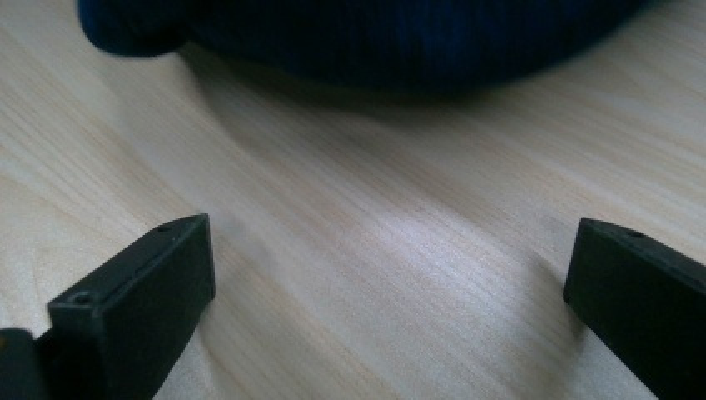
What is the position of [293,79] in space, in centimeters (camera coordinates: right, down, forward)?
(-2.1, -4.4, 13.1)

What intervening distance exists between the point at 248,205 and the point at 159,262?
0.155 ft

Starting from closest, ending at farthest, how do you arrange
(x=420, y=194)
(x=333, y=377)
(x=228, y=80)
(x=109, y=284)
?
(x=109, y=284), (x=333, y=377), (x=420, y=194), (x=228, y=80)

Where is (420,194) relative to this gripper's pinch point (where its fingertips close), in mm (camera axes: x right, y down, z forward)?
(12, -10, -2)

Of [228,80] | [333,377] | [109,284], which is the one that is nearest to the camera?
[109,284]

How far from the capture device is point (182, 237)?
0.238 feet

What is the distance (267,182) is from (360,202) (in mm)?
30

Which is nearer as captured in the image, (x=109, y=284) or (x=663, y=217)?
(x=109, y=284)

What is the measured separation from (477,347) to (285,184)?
7.1 cm

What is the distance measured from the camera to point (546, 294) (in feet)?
0.320

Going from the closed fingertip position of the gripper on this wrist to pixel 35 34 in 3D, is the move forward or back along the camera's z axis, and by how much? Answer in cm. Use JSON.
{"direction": "forward", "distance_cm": 3.0}

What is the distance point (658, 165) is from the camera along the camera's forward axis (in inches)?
4.48

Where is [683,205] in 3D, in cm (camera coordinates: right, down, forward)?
(10.0, 0.1, 10.8)

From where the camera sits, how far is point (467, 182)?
112 millimetres

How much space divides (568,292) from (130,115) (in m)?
0.146

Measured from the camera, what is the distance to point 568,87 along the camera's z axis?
128mm

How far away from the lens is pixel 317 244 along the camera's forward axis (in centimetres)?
10.4

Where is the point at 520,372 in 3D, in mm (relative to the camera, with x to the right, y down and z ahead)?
(42, 43, 89)

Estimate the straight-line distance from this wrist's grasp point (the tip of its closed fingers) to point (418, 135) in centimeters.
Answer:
3.4

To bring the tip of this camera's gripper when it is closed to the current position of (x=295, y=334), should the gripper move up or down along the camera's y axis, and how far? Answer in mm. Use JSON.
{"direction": "down", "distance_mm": 26}

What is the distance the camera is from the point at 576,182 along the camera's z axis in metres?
0.112

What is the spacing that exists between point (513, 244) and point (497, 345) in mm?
29

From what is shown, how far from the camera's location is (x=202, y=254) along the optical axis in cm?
8.0

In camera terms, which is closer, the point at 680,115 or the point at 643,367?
the point at 643,367

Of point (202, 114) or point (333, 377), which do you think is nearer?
point (333, 377)

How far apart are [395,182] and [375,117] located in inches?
1.01

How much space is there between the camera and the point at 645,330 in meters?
0.066
